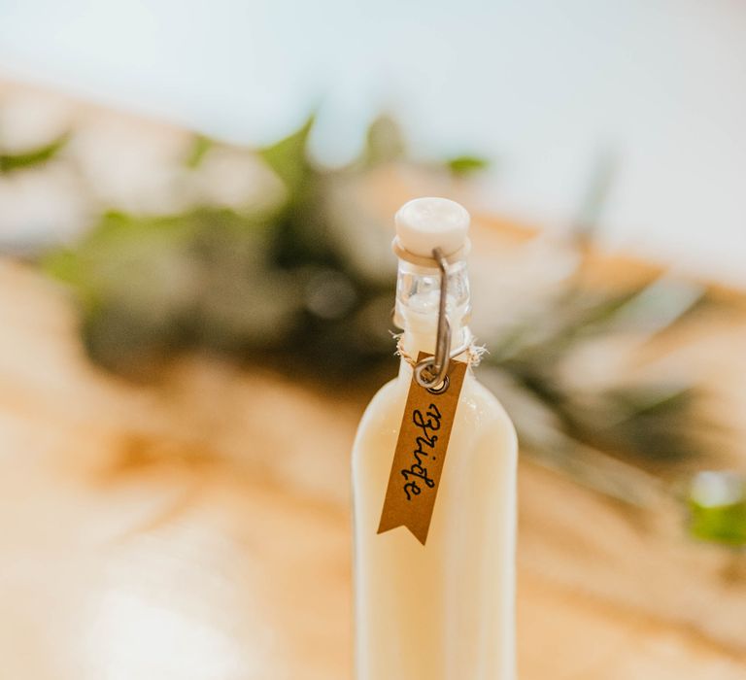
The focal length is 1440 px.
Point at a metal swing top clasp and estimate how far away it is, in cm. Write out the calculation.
Position in the image: (443, 355)
Opposite edges: (435, 393), (439, 248)
Size in the image = √((439 - 435)² + (393 - 248)²) = 145 px
Actual size ≈ 5.0 cm
Distance = focal length × actual size / size in the image = 1440 × 5.0 / 145 = 49.7 cm
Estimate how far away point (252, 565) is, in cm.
72.3
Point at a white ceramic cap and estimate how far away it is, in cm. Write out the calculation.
Position in the image: (432, 226)
Opposite edges: (396, 226), (468, 225)
Size in the image = √((468 - 396)² + (226 - 225)²) = 72 px
Actual size ≈ 2.4 cm
Distance = focal length × actual size / size in the image = 1440 × 2.4 / 72 = 48.0 cm
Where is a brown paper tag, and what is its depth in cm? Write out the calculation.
Position in the image: (421, 455)
Opposite edges: (401, 525), (452, 361)
Size in the image = √((452 - 401)² + (525 - 361)²) = 172 px
Actual size ≈ 6.0 cm
Distance = focal length × actual size / size in the image = 1440 × 6.0 / 172 = 50.2 cm
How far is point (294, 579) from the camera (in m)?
0.715
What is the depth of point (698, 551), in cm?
72.1
